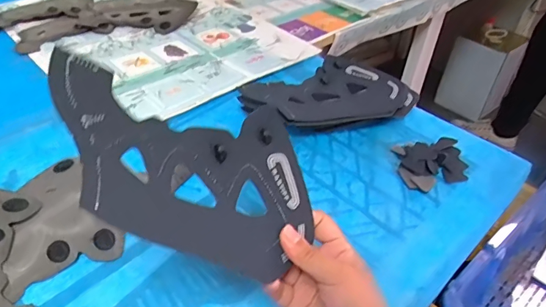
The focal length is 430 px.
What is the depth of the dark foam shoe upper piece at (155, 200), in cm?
29.0
